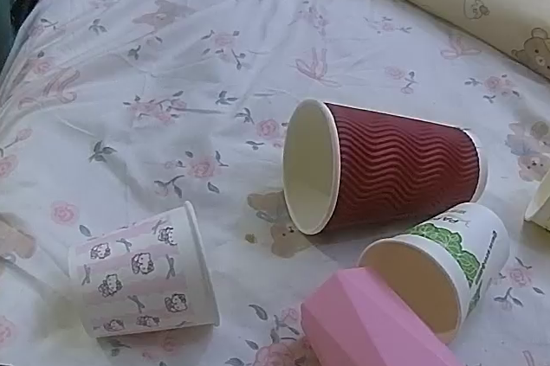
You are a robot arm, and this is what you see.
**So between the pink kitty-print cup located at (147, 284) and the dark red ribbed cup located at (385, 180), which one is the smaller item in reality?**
the pink kitty-print cup

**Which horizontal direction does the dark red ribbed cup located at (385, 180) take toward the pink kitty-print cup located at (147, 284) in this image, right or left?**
left

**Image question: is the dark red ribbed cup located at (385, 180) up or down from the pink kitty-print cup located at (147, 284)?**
up

